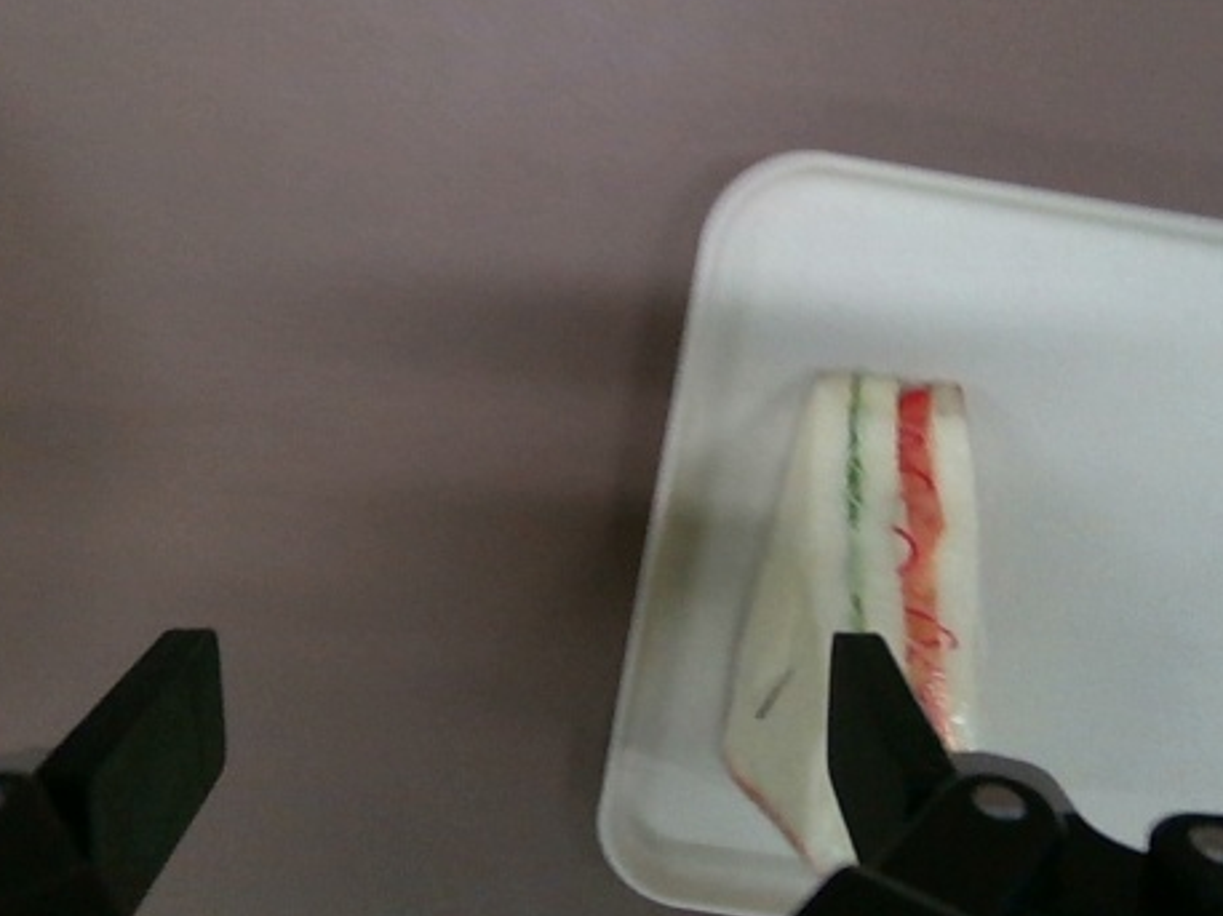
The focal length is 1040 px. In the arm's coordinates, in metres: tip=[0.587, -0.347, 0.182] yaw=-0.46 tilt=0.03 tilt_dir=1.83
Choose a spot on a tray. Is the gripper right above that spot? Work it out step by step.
Tray: pixel (1218, 404)
Where the gripper would land: (583, 394)
Gap right in the picture ≈ 0.208 m
Gap up in the picture ≈ -0.005 m
Picture right, in the arm's axes = (cos(yaw), sin(yaw)) = (cos(-0.46), sin(-0.46)) = (0.896, -0.444)
Picture up, in the arm's axes = (-sin(yaw), cos(yaw)) = (0.444, 0.896)
Move = gap right * picture right + gap up * picture up = 0.208 * (0.896, -0.444) + (-0.005) * (0.444, 0.896) = (0.184, -0.097) m
New position = tip + move = (0.587, -0.347) + (0.184, -0.097) = (0.771, -0.444) m
Distance to move = sqrt(0.184^2 + (-0.097)^2) = 0.208 m
Lined up (within 0.02 m)? 0.208 >= 0.02, so no
